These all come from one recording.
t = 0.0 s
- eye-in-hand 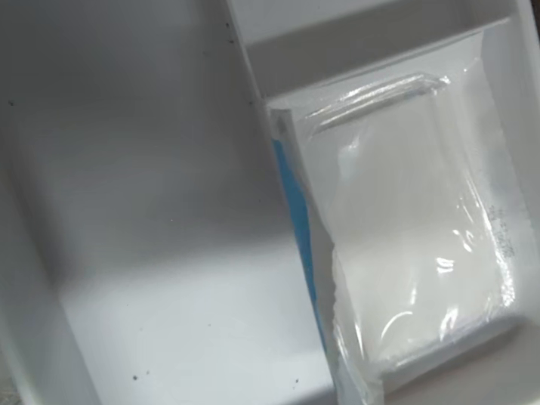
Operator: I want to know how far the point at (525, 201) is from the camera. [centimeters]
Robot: Maybe 15.0cm.
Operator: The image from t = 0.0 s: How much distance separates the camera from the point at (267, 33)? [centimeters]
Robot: Depth: 13.9cm.
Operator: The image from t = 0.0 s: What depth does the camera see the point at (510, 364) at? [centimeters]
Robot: Roughly 16.4cm.
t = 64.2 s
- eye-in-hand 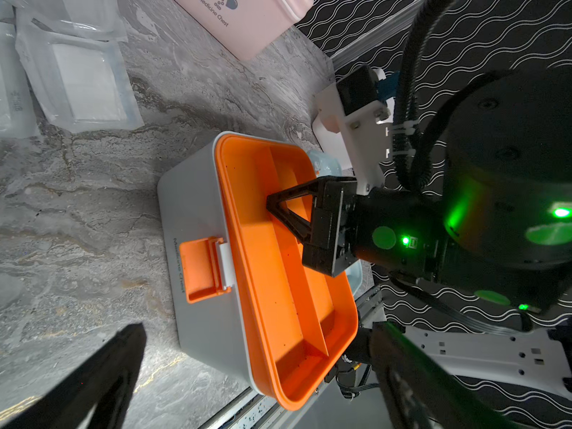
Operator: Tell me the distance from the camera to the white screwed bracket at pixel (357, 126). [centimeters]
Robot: 20.5cm from the camera.
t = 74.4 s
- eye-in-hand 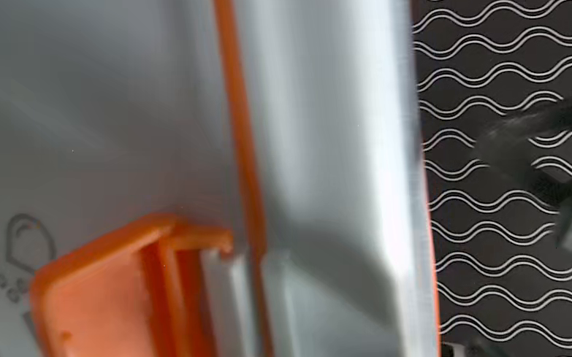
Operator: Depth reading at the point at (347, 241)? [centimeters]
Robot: Maybe 10.1cm.
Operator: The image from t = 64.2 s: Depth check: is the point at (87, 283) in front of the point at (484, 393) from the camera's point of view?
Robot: yes
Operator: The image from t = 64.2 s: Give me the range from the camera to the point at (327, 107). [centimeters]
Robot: Depth: 21.1cm.
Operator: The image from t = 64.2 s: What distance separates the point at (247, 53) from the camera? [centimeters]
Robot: Looks like 41.9cm.
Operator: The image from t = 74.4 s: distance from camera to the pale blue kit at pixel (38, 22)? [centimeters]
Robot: The camera is 9.8cm from the pale blue kit at pixel (38, 22).
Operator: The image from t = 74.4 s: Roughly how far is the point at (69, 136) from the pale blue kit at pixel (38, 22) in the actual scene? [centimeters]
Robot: Roughly 2.5cm.
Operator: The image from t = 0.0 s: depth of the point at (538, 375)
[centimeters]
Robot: Somewhere near 15.8cm.
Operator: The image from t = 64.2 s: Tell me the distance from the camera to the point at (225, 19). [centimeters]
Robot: 35.8cm or so.
